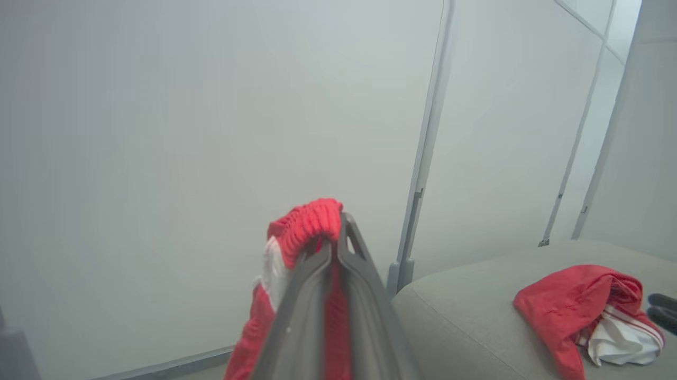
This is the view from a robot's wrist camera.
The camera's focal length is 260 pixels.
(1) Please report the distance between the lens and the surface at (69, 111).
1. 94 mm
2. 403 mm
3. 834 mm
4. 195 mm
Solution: 2
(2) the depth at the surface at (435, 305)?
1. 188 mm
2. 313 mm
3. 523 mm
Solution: 3
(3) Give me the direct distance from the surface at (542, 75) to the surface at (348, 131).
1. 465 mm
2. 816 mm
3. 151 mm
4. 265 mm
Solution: 2
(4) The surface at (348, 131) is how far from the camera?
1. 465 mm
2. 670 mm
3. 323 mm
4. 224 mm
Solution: 2
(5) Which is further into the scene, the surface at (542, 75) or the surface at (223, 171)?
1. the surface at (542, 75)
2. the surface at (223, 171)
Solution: 1
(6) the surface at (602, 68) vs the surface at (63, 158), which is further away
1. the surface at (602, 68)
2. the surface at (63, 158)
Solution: 1
